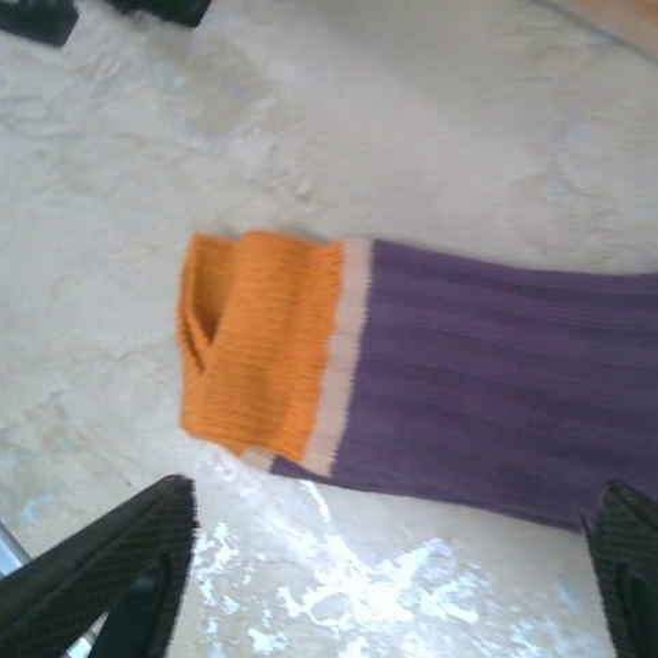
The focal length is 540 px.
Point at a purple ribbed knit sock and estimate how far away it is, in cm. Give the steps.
Pixel: (513, 390)
Edge pixels: (552, 523), (605, 275)
Size in pixels = √((605 − 552)² + (523 − 275)²) = 254 px
Physical size ≈ 8.5 cm
Depth = focal length × physical size ÷ size in pixels = 540 × 8.5 ÷ 254 = 18.1 cm
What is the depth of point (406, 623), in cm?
18.4
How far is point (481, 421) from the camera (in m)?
0.180
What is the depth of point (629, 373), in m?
0.178
